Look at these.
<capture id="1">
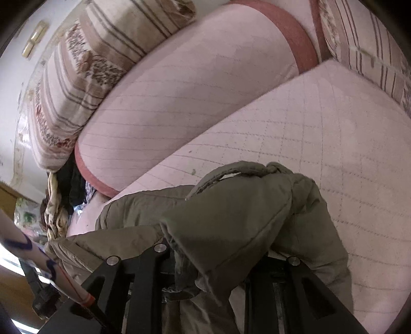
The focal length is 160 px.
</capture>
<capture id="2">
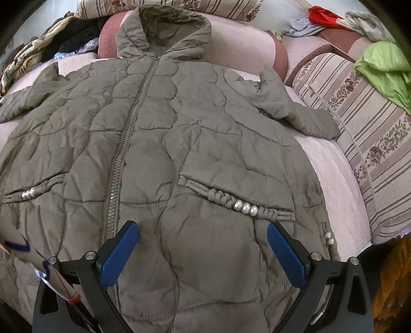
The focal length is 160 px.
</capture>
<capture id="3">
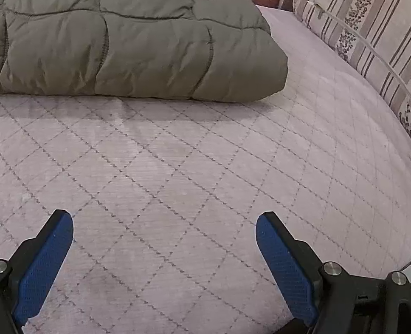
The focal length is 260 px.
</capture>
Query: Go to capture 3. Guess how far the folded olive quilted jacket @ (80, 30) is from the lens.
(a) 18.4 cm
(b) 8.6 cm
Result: (a)
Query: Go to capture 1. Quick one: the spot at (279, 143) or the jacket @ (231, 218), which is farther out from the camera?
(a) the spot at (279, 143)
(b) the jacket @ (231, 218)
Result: (a)
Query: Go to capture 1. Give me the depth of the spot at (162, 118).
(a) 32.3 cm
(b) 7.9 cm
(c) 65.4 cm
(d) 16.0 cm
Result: (a)
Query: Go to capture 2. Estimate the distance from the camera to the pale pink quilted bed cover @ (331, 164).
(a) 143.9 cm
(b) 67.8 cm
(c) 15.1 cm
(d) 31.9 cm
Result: (d)
